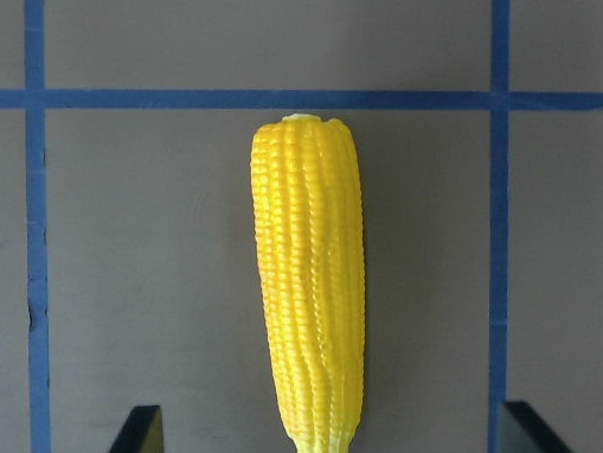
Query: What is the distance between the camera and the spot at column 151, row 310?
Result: 28.4 centimetres
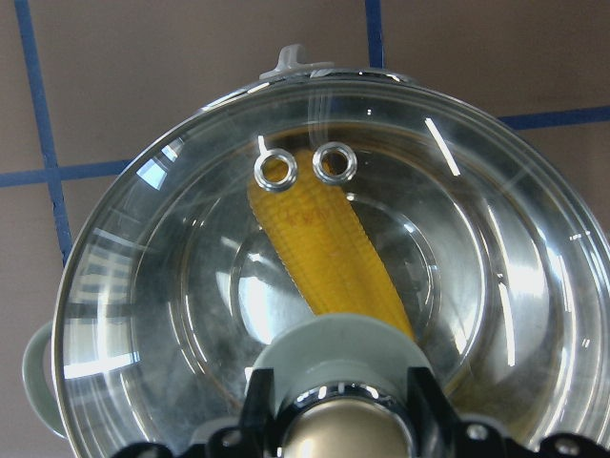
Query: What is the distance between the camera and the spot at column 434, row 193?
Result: 25.8 centimetres
